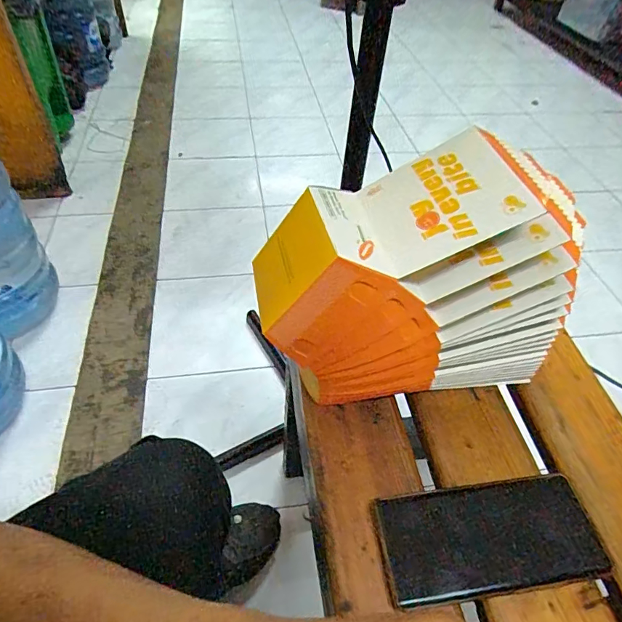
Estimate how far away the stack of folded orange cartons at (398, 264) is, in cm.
38.5
